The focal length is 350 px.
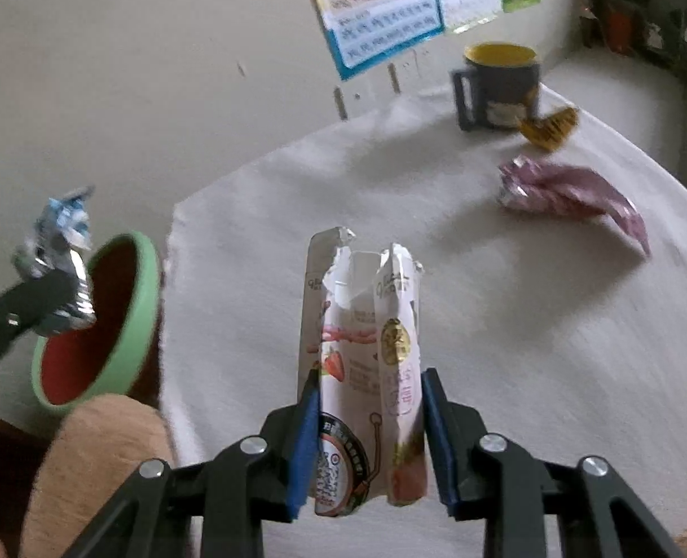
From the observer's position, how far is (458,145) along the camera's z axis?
1.081 ft

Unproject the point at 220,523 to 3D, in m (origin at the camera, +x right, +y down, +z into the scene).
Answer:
(-0.025, 0.047, 0.052)

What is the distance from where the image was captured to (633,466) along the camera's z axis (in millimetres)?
126

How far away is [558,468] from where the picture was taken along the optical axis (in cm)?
6.5

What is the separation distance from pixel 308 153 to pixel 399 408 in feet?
1.191

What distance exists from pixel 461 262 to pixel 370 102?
635 mm

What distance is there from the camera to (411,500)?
8.8 cm

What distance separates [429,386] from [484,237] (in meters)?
0.186

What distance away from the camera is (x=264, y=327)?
0.267 meters

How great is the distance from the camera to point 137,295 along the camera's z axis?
294mm

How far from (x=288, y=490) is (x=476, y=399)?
15.4 centimetres

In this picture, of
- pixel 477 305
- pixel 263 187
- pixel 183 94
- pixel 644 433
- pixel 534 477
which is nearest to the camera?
pixel 534 477

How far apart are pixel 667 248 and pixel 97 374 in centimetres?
69.2

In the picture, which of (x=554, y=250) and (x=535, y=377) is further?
(x=554, y=250)

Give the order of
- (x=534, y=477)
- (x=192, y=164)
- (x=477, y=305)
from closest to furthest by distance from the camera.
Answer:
(x=534, y=477) → (x=477, y=305) → (x=192, y=164)

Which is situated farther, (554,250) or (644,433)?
(554,250)

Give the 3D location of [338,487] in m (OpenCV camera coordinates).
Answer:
(-0.003, 0.063, 0.092)

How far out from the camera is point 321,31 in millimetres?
560

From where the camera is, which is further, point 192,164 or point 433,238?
point 192,164

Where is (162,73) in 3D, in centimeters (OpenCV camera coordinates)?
(-29.4, -32.6, 42.6)

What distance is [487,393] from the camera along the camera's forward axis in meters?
0.188

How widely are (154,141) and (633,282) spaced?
64.2 cm

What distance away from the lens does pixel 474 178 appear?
296 millimetres
